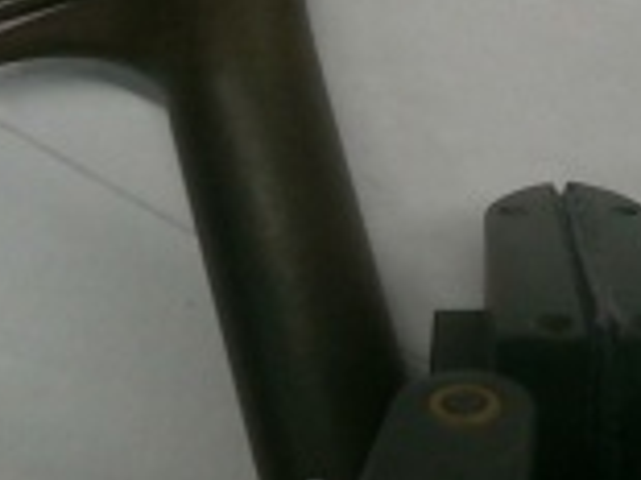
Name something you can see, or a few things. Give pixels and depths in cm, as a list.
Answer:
- comb (225, 76): 10.7 cm

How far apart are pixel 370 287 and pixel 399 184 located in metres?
0.017

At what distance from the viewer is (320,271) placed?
0.102 metres

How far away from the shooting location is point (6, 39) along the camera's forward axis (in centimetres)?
12.2

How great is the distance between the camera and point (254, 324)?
0.336ft

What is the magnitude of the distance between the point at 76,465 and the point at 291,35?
2.37 inches

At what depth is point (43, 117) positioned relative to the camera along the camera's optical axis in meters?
0.125

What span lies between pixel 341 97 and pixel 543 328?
0.054m

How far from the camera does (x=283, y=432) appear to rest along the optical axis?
0.085 m

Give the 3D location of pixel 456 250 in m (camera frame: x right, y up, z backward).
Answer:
(0.017, -0.001, -0.111)

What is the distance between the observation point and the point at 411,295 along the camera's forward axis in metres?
0.112

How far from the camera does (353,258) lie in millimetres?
103

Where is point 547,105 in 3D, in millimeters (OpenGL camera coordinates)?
(29, 17, -110)

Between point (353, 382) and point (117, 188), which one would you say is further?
point (117, 188)

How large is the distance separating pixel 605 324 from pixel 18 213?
0.082 meters

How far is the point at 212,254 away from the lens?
10.7 cm

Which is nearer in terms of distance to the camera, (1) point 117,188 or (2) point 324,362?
(2) point 324,362

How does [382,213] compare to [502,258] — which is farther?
[382,213]
